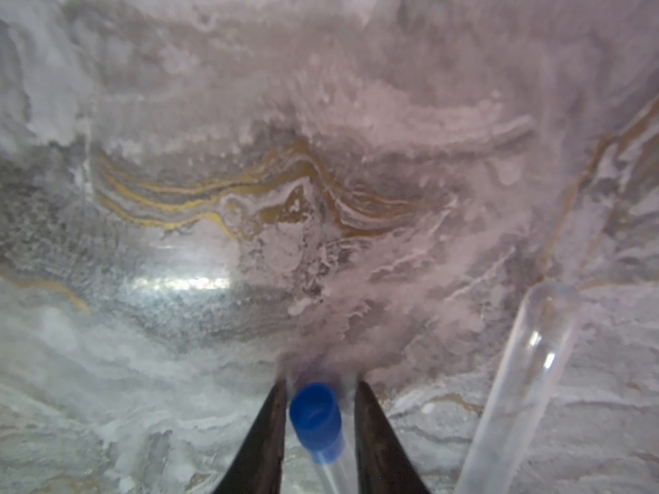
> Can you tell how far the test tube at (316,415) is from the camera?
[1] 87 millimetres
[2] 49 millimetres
[1] 87 millimetres
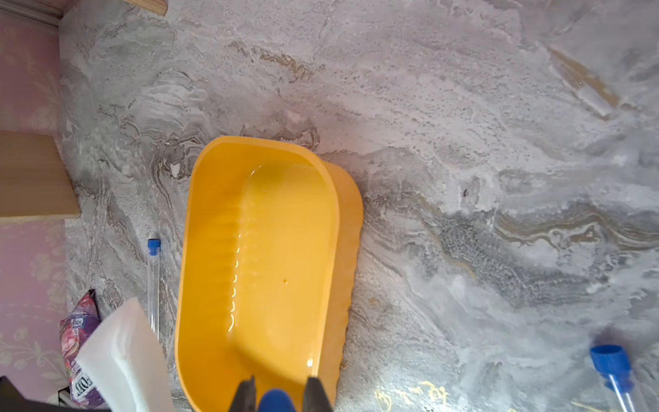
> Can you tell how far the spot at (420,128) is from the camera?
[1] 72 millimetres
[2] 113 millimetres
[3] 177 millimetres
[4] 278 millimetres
[4] 278 millimetres
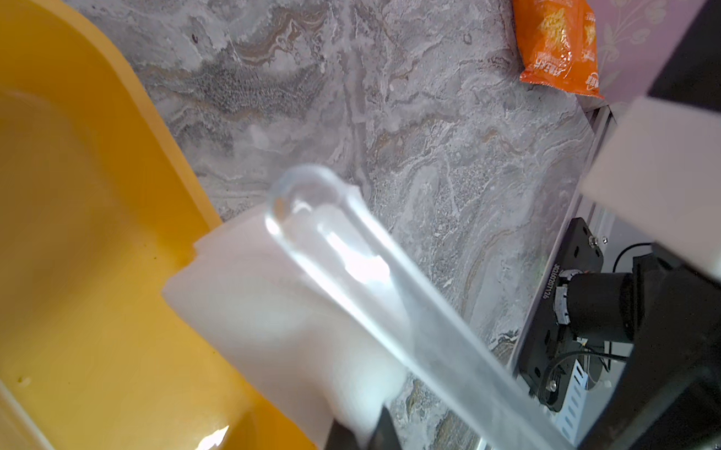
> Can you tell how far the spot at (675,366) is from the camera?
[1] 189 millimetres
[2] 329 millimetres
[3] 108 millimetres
[3] 108 millimetres
